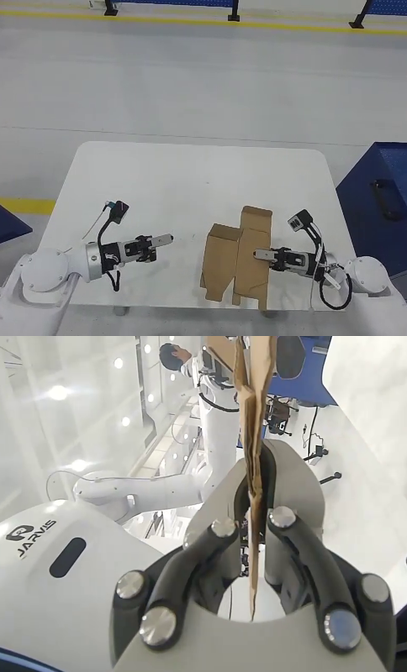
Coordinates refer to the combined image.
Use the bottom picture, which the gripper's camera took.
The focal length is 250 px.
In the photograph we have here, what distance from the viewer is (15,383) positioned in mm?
3237

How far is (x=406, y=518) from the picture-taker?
3.473 ft

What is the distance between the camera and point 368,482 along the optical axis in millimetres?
1424

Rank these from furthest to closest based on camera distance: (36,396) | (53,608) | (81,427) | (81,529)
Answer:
(81,427) → (36,396) → (81,529) → (53,608)

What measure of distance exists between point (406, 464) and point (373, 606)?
0.289 m

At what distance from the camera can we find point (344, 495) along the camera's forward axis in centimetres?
174.3

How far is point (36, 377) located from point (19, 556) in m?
4.113

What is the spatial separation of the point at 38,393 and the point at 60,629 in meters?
4.202

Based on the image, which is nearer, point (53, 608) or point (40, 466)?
point (53, 608)

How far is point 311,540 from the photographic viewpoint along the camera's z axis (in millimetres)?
78

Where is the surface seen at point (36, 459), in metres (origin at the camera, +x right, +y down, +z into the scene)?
(-2.399, -0.654, 3.857)

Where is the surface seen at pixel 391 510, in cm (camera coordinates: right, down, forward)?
(98.2, 4.7, 117.2)

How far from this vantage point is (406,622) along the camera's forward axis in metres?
0.640

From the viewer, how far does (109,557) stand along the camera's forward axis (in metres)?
0.460

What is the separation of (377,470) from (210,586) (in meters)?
1.634

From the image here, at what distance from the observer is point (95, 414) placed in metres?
4.574

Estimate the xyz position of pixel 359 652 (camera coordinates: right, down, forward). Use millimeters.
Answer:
(35, 34, 56)

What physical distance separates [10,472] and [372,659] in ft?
14.379

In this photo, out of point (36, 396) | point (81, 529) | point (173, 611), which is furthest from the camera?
point (36, 396)

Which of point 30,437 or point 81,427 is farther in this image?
point 81,427

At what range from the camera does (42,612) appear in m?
0.369

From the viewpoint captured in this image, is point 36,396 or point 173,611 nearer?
point 173,611

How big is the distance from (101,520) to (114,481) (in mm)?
158
